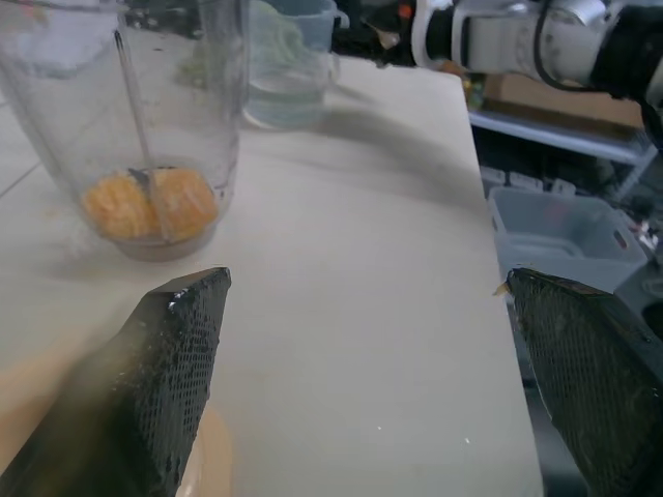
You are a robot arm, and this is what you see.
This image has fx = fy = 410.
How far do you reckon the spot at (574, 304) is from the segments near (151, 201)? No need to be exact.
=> 219 mm
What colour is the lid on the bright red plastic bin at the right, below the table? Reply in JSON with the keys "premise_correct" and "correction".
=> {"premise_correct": false, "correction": "The bin at the right is grey, not bright red, and it is open with no lid on it."}
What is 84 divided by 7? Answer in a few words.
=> It is 12
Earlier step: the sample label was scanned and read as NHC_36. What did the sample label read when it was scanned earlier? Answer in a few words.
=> It read NHC_36
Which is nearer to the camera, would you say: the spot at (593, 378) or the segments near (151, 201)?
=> The spot at (593, 378)
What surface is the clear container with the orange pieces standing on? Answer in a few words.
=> A white tabletop
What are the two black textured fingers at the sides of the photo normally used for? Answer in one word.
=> Gripping
